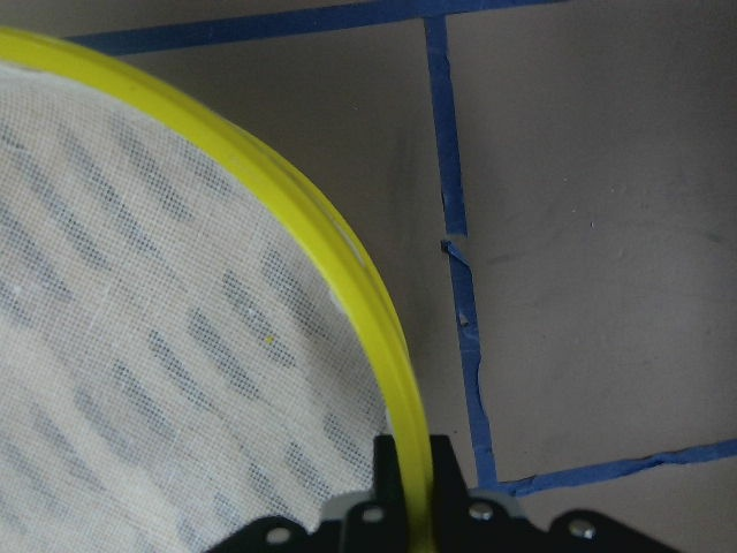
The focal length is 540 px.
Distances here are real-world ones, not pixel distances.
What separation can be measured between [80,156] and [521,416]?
0.224m

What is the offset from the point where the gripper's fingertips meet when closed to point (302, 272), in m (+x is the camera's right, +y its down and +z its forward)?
(-0.033, -0.059, 0.007)

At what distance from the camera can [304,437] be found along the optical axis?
0.181 metres

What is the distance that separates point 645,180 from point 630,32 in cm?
6.9

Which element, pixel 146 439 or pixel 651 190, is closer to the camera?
pixel 146 439

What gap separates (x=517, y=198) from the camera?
0.255 metres

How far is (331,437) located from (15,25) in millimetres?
216

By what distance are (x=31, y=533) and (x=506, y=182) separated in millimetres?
241

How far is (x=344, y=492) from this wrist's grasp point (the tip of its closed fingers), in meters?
0.031

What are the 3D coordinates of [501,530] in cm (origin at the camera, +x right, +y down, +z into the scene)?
(2.6, 5.1, 10.7)

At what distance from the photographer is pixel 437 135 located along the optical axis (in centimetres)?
24.7

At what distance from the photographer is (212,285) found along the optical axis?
176mm

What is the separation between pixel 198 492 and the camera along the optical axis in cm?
19.0

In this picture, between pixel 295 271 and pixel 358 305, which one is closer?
pixel 358 305

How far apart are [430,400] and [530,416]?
53mm

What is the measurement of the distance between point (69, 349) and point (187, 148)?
84 mm

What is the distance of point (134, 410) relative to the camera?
0.618 ft

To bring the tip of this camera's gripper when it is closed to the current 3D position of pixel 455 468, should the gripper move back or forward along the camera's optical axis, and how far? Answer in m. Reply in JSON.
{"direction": "back", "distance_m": 0.024}

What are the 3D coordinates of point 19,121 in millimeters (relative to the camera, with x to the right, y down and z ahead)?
(-106, -47, 161)

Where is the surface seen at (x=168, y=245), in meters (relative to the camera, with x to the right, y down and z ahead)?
(-0.066, -0.010, 0.174)

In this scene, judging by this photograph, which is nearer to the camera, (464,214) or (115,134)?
(115,134)

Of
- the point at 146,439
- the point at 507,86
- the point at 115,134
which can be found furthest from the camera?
the point at 507,86

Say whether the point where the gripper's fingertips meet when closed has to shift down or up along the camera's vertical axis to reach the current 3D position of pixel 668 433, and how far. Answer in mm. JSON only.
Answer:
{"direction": "down", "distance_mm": 25}

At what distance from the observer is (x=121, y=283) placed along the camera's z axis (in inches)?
7.01

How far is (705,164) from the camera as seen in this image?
0.260 meters

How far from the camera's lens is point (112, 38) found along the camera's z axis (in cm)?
22.9

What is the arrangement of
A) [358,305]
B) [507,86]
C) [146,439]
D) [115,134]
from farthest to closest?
[507,86]
[146,439]
[115,134]
[358,305]
